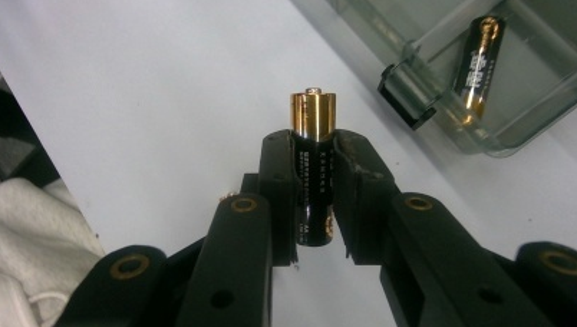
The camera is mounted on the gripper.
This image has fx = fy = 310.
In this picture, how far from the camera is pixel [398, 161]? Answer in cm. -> It's about 14.9 cm away.
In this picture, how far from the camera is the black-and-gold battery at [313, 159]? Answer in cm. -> It's about 8.7 cm away.
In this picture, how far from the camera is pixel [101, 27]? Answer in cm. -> It's about 19.2 cm away.
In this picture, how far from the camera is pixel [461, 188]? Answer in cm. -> It's about 14.3 cm away.
